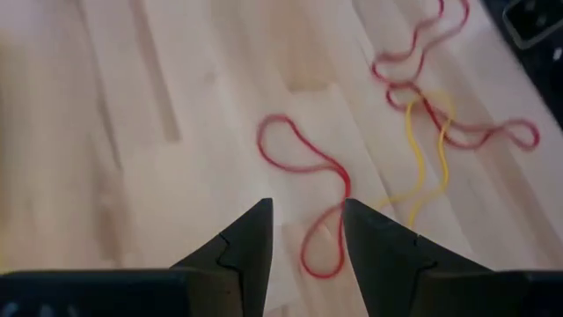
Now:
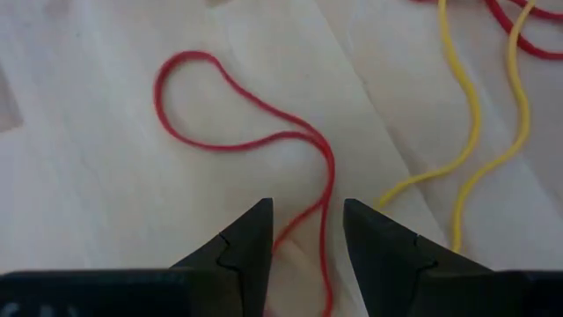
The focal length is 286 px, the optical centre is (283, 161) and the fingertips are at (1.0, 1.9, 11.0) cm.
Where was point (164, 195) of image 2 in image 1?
[258, 191]
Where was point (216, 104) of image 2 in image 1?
[289, 145]
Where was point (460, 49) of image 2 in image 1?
[416, 136]
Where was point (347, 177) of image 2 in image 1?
[356, 194]
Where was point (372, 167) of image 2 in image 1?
[369, 190]
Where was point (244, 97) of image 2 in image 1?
[304, 143]
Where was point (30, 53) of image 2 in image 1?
[190, 103]
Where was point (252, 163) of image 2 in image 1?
[307, 181]
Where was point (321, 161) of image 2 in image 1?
[342, 184]
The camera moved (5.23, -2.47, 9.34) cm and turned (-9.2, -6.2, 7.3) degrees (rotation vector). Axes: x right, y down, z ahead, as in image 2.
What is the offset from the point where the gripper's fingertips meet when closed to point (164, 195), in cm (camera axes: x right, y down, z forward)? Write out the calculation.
In image 1: (258, 191)
Lens distortion: small
Corrected for the turn = (258, 191) rotated by (9.2, 6.2, -7.3) degrees = (290, 146)
Disparity in x = 290 - 164 = 126 px
Pixels from centre = 290 - 283 = 7 px
Depth = (focal length × move right - pixels from centre × move ahead) / disparity = (286 × 5.23 - 7 × 9.34) / 126 = (1495.78 - 65.38) / 126 = 1430.4 / 126 = 11.4 cm
Right of the camera = (x - centre x) × depth / focal length = (164 - 283) × 11.4 / 286 = -4.7 cm
Down from the camera = (y - centre y) × depth / focal length = (195 - 161) × 11.4 / 286 = 1.4 cm
From the fingertips = (right, down, depth) - fingertips = (-4.7, 1.4, 11.4) - (1.0, 1.9, 11.0) = (-5.7, -0.5, 0.4) cm
Is that point where the fingertips would close? no
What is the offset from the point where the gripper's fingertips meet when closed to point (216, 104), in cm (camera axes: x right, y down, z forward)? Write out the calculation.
In image 1: (289, 145)
Lens distortion: small
Corrected for the turn = (289, 145) rotated by (9.2, 6.2, -7.3) degrees = (315, 95)
Disparity in x = 315 - 216 = 99 px
Pixels from centre = 315 - 283 = 32 px
Depth = (focal length × move right - pixels from centre × move ahead) / disparity = (286 × 5.23 - 32 × 9.34) / 99 = (1495.78 - 298.88) / 99 = 1196.9 / 99 = 12.1 cm
Right of the camera = (x - centre x) × depth / focal length = (216 - 283) × 12.1 / 286 = -2.8 cm
Down from the camera = (y - centre y) × depth / focal length = (104 - 161) × 12.1 / 286 = -2.4 cm
From the fingertips = (right, down, depth) - fingertips = (-2.8, -2.4, 12.1) - (1.0, 1.9, 11.0) = (-3.8, -4.3, 1.1) cm
Is that point where the fingertips would close? no
